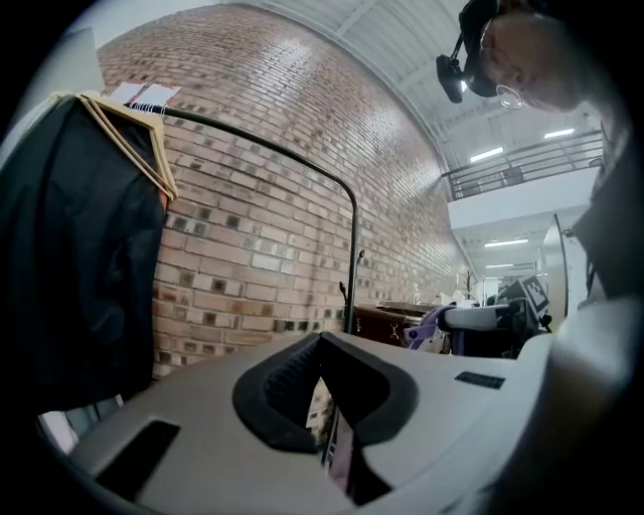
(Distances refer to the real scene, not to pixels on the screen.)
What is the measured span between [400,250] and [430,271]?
2.588ft

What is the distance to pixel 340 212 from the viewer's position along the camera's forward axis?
33.26 inches

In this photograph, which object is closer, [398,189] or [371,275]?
[371,275]

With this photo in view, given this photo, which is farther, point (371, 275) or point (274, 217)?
point (371, 275)

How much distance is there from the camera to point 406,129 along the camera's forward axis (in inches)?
75.54

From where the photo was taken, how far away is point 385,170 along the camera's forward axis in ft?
4.008

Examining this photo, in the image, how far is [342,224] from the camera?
0.845 metres

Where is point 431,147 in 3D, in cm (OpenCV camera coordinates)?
(283.1, -289.0, 298.2)

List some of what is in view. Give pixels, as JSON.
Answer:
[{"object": "railed balcony", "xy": [523, 166]}]

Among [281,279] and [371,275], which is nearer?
[281,279]

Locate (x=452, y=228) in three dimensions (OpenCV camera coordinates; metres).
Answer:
(2.813, -0.618, 2.713)

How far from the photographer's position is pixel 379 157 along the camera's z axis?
1.199 meters

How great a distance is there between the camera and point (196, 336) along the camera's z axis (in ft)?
1.361

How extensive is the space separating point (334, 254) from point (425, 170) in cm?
252.0

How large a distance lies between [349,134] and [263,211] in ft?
3.206

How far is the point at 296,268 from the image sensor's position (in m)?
0.664

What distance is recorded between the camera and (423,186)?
182.2 centimetres

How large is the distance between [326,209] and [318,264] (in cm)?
29.6
